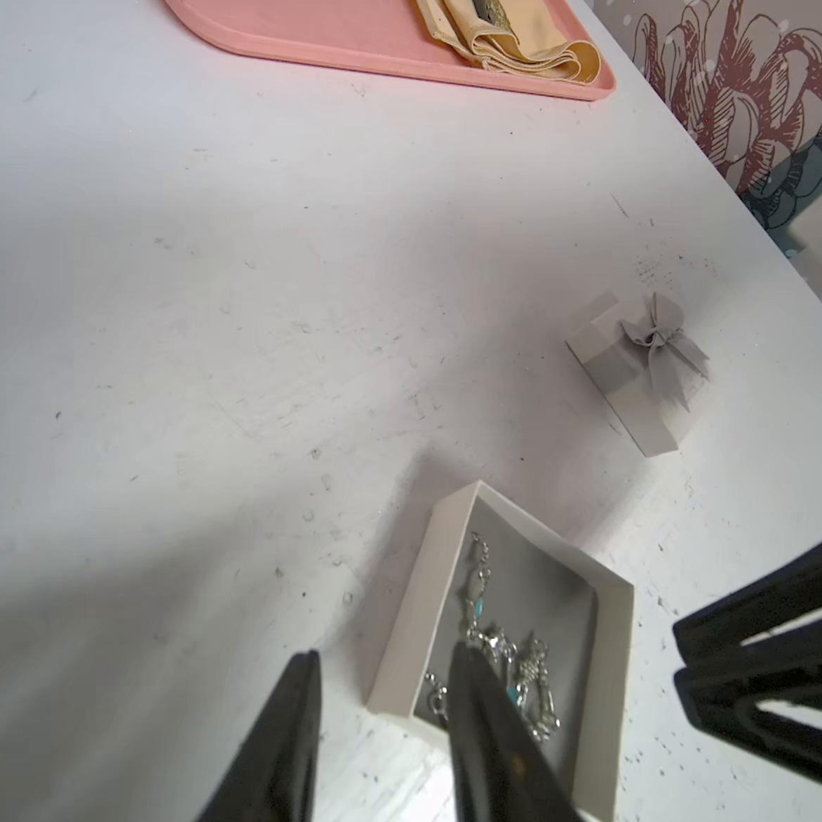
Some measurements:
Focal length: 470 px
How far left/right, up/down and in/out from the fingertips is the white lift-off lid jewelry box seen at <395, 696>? It needs 0.1 inches to the right, 2.0 inches down and 1.1 inches forward.
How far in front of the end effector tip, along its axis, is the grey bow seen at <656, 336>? 7.2 inches forward.
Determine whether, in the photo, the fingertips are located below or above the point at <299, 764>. In the photo, the fingertips are above the point at <299, 764>.
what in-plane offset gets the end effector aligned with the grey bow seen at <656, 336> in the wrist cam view Shift it 5.8 inches to the right and 0.1 inches up.
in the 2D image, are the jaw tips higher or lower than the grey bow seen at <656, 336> In the 2D image, the jaw tips appear lower than the grey bow seen at <656, 336>.
